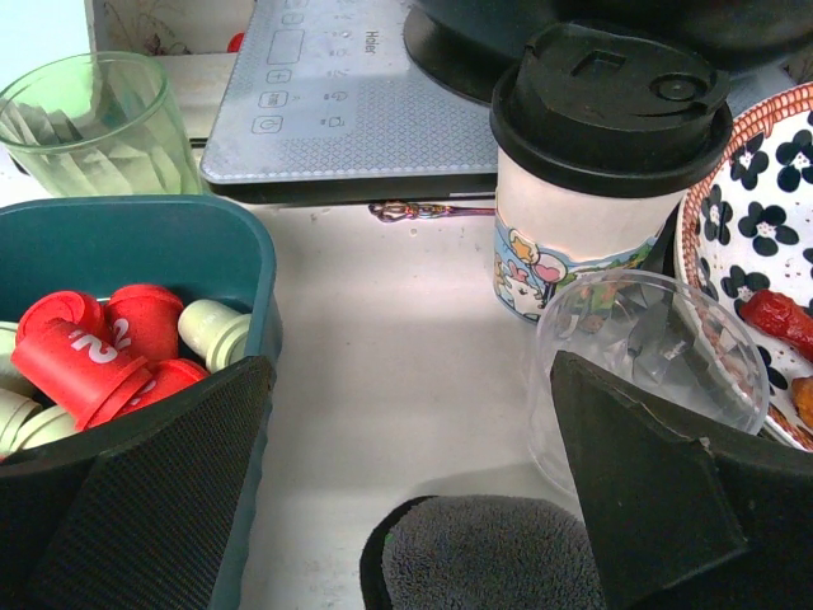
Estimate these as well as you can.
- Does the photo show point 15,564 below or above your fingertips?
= Below.
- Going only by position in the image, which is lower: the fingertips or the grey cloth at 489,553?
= The grey cloth at 489,553.
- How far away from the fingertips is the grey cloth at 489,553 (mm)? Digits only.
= 71
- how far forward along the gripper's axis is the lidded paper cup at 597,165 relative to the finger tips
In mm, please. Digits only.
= 63
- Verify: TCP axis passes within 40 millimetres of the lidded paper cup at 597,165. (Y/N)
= N.
